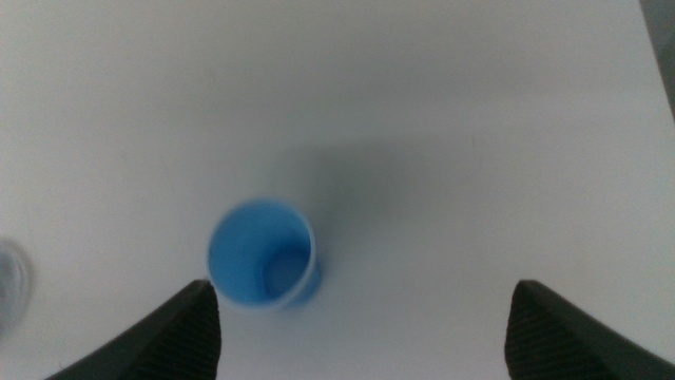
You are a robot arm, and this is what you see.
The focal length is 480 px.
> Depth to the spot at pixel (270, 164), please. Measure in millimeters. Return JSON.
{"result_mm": 409}
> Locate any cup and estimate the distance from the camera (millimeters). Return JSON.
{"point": [264, 268], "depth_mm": 371}
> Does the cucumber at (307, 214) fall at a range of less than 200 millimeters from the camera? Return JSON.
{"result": null}
